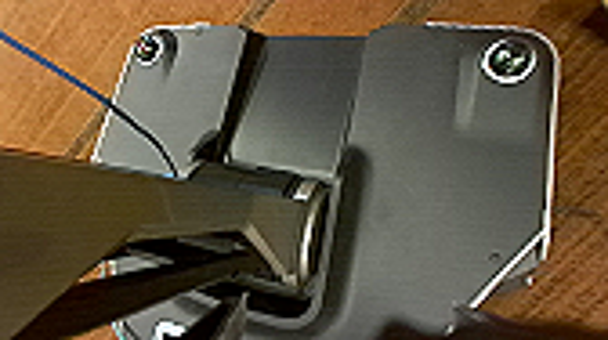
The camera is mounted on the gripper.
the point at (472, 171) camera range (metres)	0.380
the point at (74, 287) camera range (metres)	0.156
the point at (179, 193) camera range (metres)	0.168
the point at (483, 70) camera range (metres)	0.394
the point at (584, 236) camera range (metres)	0.570
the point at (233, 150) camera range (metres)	0.503
